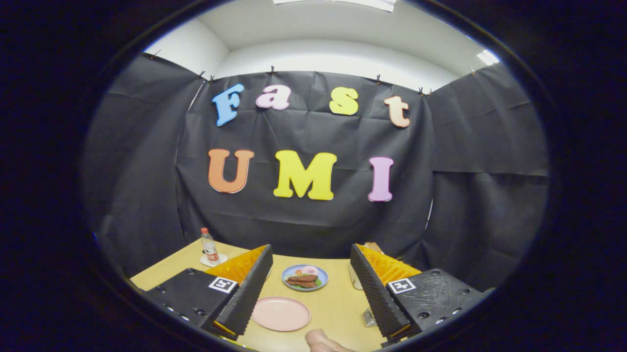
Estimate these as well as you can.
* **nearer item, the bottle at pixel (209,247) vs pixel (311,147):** bottle at pixel (209,247)
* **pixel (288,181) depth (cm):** 90
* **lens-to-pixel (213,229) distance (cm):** 84
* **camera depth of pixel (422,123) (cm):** 91
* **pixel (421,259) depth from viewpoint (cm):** 80
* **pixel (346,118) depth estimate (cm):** 94
